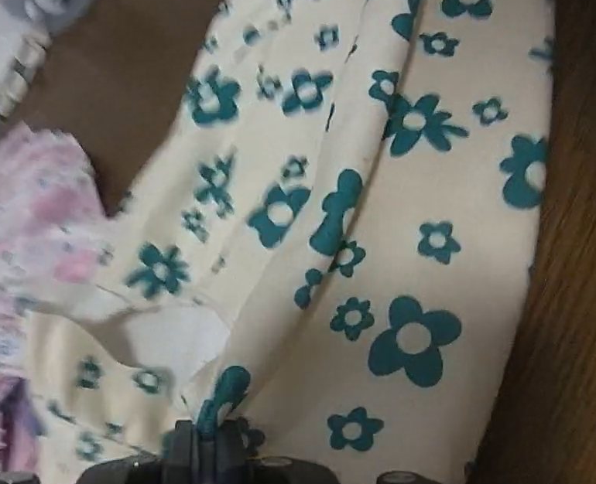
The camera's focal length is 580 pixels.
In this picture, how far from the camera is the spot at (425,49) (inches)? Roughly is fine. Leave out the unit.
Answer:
8
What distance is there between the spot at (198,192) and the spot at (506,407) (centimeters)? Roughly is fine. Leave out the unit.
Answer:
17
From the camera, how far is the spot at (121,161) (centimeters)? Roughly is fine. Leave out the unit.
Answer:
36
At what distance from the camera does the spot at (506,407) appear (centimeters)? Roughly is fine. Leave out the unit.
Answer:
16
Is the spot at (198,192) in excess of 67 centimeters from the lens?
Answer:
Nope.
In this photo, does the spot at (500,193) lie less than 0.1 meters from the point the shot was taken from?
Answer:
Nope.
